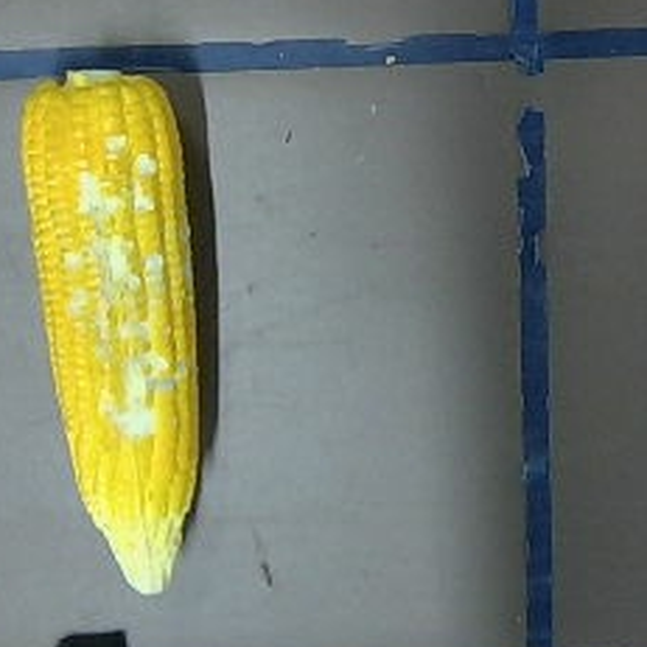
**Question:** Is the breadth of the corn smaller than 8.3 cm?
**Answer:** Yes.

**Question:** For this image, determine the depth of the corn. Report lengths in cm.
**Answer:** 40.8 cm.

